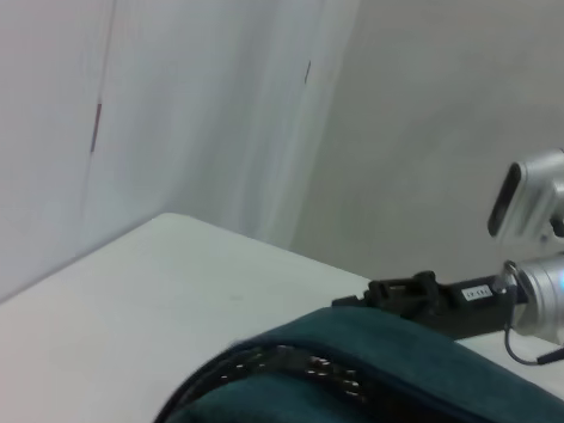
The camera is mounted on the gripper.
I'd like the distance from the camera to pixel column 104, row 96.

Roughly 61 centimeters.

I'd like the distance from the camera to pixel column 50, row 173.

Roughly 57 centimeters.

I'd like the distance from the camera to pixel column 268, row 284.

Roughly 76 centimeters.

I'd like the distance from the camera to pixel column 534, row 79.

Roughly 156 centimeters.

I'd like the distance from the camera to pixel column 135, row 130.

Roughly 69 centimeters.

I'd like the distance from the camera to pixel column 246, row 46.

Roughly 92 centimeters.

